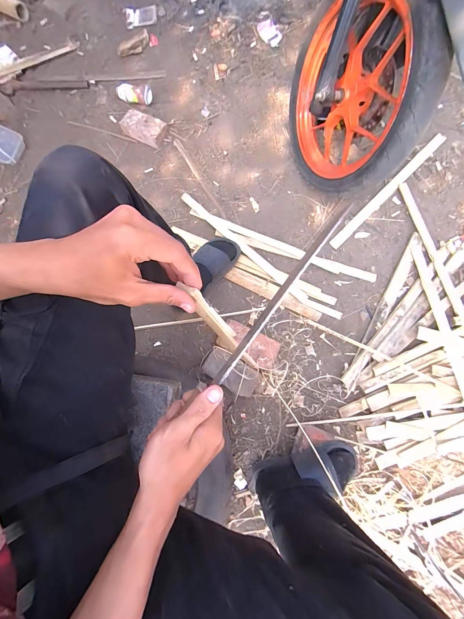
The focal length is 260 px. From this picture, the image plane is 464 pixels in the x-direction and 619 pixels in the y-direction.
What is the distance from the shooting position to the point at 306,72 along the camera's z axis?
2.643ft

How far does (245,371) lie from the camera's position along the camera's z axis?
29.35 inches

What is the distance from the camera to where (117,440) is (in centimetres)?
40.6

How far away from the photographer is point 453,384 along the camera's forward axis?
2.355 feet

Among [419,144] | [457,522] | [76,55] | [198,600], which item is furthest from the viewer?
[76,55]

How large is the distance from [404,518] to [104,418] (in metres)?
0.776

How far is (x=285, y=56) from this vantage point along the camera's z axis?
3.369ft

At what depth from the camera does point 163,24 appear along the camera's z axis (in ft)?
3.600

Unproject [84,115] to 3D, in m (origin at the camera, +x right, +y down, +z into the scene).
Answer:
(-0.566, -0.745, 1.016)

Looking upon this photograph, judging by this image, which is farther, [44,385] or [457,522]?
[457,522]

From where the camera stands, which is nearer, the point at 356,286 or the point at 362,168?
the point at 362,168

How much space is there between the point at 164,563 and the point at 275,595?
16.4 cm

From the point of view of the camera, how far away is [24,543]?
0.282 metres

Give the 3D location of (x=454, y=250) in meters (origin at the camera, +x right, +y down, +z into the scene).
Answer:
(0.706, -0.186, 0.839)

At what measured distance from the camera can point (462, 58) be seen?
460mm

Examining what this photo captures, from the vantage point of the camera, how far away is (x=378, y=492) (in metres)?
0.697

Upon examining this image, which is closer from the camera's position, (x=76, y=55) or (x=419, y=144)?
(x=419, y=144)

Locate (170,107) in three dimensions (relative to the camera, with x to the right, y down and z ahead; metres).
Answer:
(-0.235, -0.771, 1.008)

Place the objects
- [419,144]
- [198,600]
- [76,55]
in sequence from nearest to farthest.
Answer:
[198,600] → [419,144] → [76,55]

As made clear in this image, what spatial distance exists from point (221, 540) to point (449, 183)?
1.187 metres

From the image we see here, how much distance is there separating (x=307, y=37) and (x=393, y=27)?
0.226 m

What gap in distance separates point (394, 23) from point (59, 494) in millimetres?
1159

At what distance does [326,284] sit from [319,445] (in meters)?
0.459
